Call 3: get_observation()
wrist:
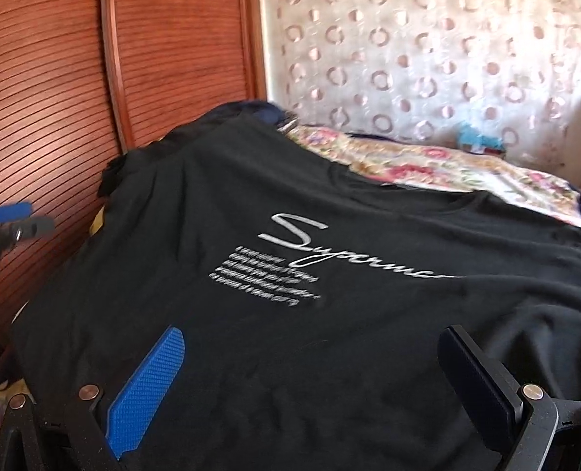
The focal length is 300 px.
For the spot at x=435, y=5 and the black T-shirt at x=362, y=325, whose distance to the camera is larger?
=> the spot at x=435, y=5
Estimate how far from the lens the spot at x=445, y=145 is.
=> 74.3 in
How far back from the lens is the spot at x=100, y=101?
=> 29.2 in
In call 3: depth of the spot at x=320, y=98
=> 85.8 in
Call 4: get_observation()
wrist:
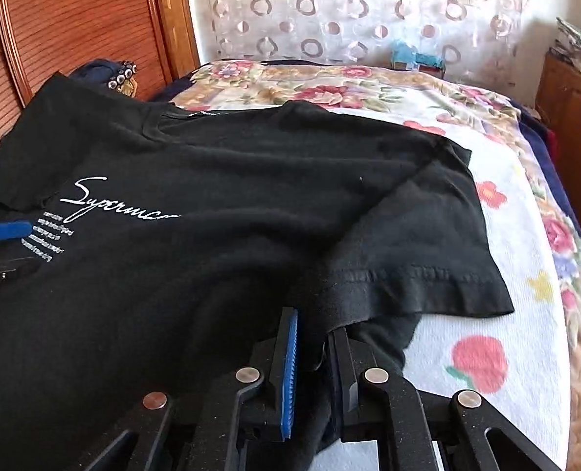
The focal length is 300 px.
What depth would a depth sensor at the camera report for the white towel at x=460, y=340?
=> 5.4 in
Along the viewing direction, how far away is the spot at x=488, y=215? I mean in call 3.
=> 13.7 in
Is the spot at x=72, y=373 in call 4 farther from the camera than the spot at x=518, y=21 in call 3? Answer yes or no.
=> no
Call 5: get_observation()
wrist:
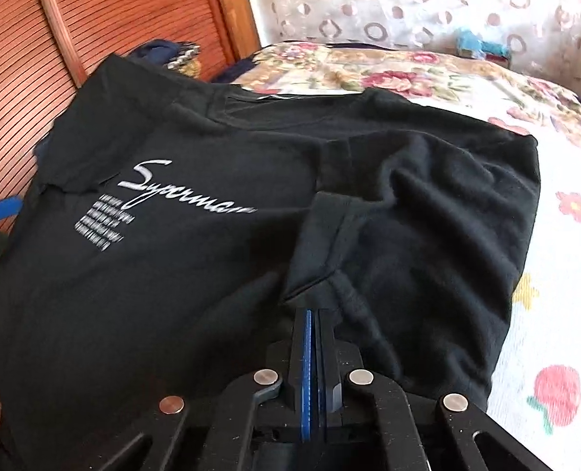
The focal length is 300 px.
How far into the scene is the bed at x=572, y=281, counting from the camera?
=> 4.9 in
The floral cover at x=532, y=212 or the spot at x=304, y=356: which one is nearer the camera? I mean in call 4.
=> the spot at x=304, y=356
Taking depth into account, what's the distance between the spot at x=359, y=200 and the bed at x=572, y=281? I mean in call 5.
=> 5.7 in
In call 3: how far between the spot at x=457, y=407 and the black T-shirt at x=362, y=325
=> 4.2 in
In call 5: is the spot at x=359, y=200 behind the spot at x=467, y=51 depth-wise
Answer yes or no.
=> no
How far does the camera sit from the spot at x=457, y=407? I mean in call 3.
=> 6.3 in
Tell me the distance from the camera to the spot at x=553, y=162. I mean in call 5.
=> 7.0 in
